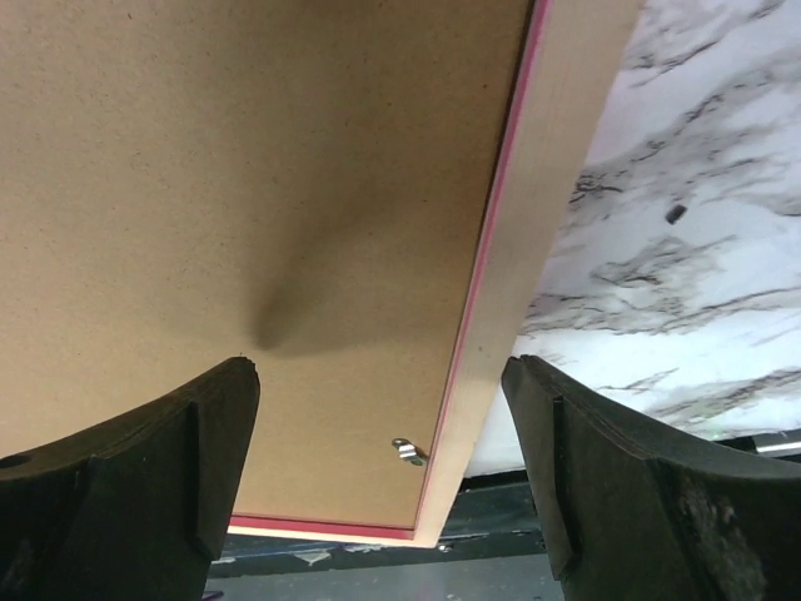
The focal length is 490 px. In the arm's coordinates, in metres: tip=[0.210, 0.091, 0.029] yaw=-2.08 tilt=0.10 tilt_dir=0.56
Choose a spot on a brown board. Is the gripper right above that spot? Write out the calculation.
Brown board: pixel (252, 178)
Going straight down, the gripper lands at: (388, 334)
Gap right in the image ≈ -0.031 m
Gap up in the image ≈ 0.057 m
Image right, in the arm's axes = (cos(yaw), sin(yaw)) = (cos(-2.08), sin(-2.08)) = (-0.487, -0.873)
Image up, in the arm's axes = (-sin(yaw), cos(yaw)) = (0.873, -0.487)
Move = gap right × image right + gap up × image up = -0.031 × (-0.487, -0.873) + 0.057 × (0.873, -0.487) = (0.065, -0.001) m
Target = tip + move = (0.210, 0.091) + (0.065, -0.001) = (0.275, 0.090) m
Distance to move = √(0.065² + (-0.001)²) = 0.065 m
Lined up (within 0.02 m)? 0.065 ≥ 0.02, so no
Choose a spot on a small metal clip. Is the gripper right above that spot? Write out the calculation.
Small metal clip: pixel (409, 453)
Going straight down, the gripper lands at: (388, 334)
Gap right in the image ≈ 0.007 m
Gap up in the image ≈ -0.080 m
Image right, in the arm's axes = (cos(yaw), sin(yaw)) = (cos(-2.08), sin(-2.08)) = (-0.487, -0.873)
Image up, in the arm's axes = (-sin(yaw), cos(yaw)) = (0.873, -0.487)
Move = gap right × image right + gap up × image up = 0.007 × (-0.487, -0.873) + (-0.080) × (0.873, -0.487) = (-0.073, 0.033) m
Target = tip + move = (0.210, 0.091) + (-0.073, 0.033) = (0.137, 0.124) m
Distance to move = √((-0.073)² + 0.033²) = 0.080 m
Lined up (within 0.02 m)? 0.080 ≥ 0.02, so no
